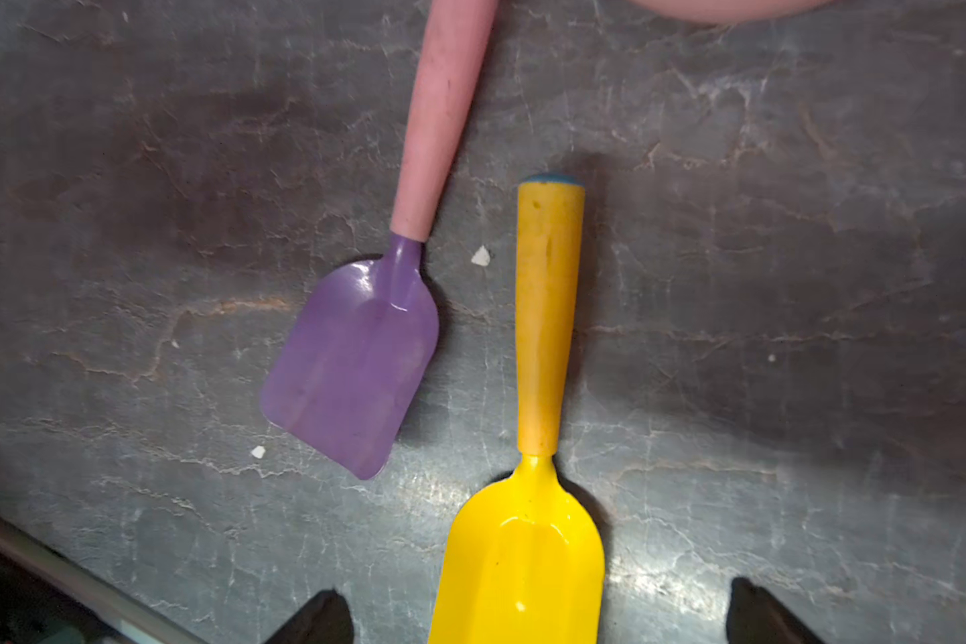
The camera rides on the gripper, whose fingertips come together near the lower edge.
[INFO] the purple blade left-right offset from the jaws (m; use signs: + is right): -0.09
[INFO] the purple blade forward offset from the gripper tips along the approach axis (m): 0.12
